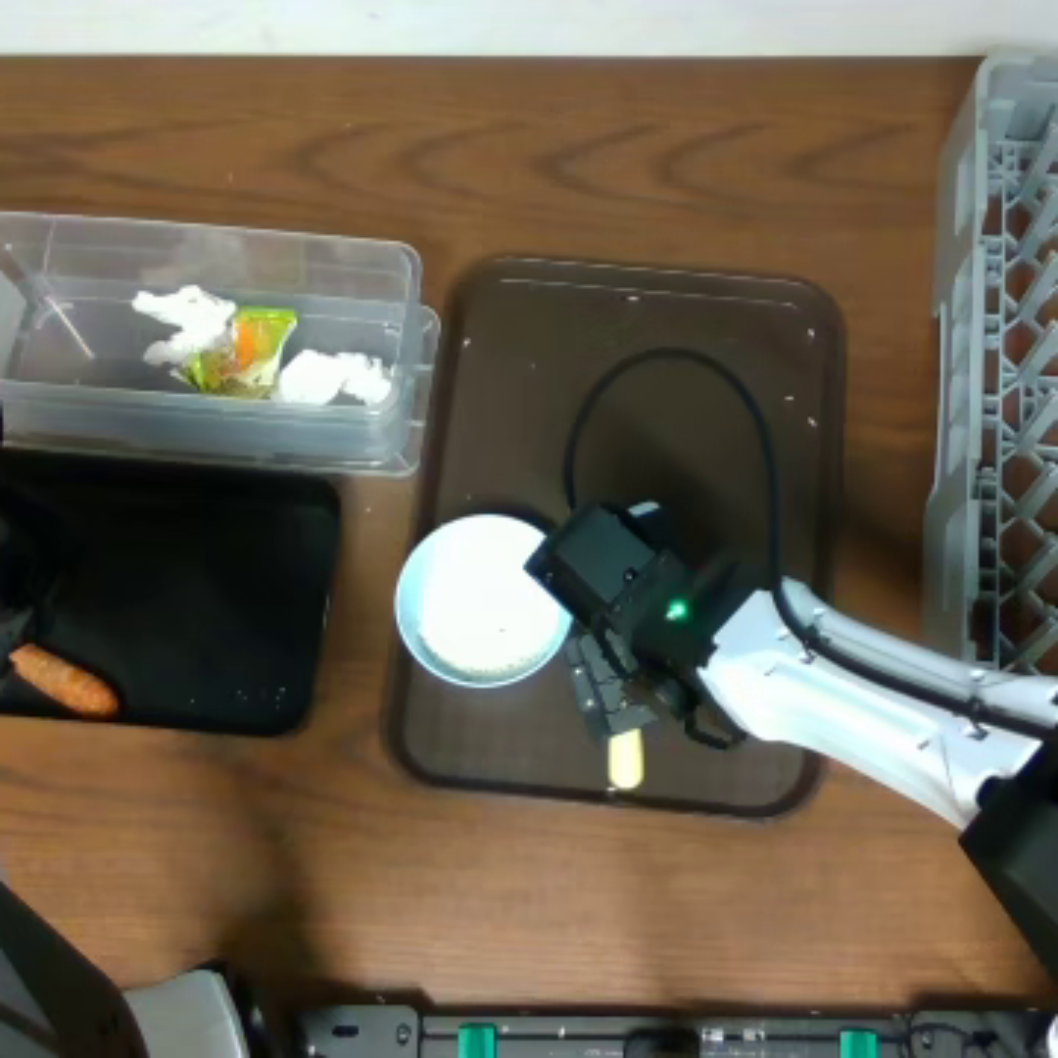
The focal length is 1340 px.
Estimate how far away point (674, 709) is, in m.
0.644
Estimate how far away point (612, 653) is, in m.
0.819
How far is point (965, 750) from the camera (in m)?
0.491
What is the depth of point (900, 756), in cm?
52.1
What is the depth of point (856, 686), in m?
0.547
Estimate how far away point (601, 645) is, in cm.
82.0
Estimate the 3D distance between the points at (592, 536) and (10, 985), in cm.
37.1
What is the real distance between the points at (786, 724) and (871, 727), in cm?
7.2
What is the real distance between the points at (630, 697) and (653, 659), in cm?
16.7
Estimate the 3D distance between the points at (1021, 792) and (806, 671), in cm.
12.8
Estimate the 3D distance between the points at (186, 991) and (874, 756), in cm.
35.9
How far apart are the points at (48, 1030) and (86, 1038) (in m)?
0.029
